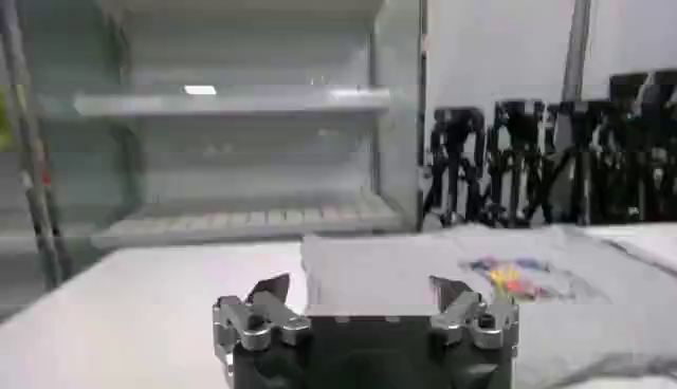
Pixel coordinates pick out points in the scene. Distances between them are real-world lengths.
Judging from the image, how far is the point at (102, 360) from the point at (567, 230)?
about 818 mm
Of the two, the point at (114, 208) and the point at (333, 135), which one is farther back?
the point at (333, 135)
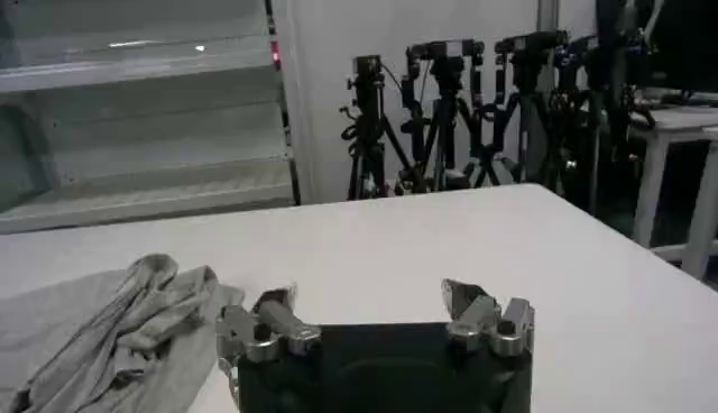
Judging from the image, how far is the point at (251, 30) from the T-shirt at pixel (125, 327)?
about 1232 mm
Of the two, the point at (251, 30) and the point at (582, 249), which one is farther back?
the point at (251, 30)
